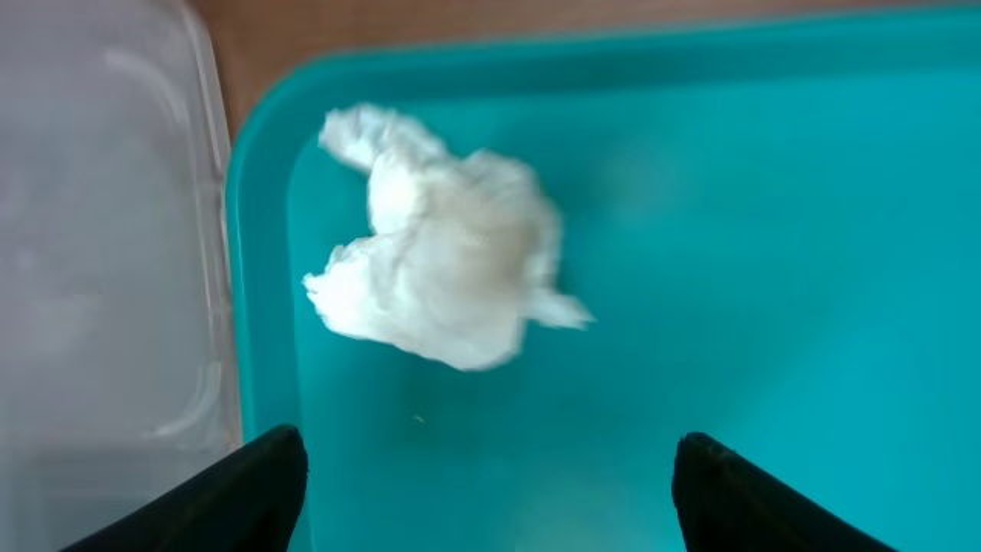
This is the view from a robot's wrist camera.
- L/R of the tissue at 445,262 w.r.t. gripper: left
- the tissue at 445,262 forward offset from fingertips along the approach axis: 7 centimeters
